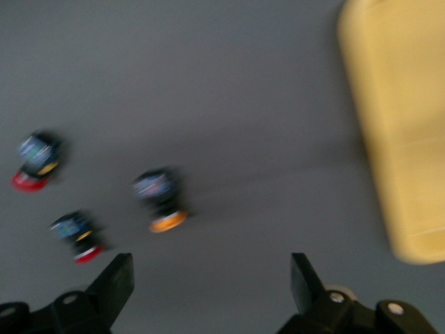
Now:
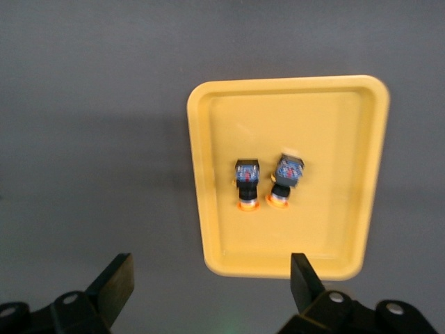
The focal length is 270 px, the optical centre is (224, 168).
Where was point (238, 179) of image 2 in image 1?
out of view
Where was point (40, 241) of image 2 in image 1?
[169, 283]
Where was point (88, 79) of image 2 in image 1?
[183, 54]
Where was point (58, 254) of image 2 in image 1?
[193, 293]
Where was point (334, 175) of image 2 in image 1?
out of view
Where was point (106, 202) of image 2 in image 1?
[241, 213]
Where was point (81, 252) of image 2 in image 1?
[220, 284]
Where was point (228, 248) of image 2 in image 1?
[427, 224]
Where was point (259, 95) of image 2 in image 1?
out of view
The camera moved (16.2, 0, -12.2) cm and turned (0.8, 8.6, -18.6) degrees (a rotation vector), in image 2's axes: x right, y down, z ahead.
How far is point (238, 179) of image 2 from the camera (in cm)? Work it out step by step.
Same point in image 1: out of view, so can't triangulate
Estimated depth ≈ 40.6 cm
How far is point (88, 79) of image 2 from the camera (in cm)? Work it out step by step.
Same point in image 1: (183, 54)
Lens distortion: small
With the camera's turn undone = (183, 54) rotated by (-0.8, -8.6, 18.6) degrees = (181, 42)
Shift in x = 181 − 88 = 93 px
Pixels from centre = 181 − 224 = -43 px
Depth = (focal length × move right − pixels from centre × move ahead) ÷ shift = (270 × 16.2 − (-43) × (-12.2)) ÷ 93 = (4374 − 524.6) ÷ 93 = 3849.4 ÷ 93 = 41.4 cm
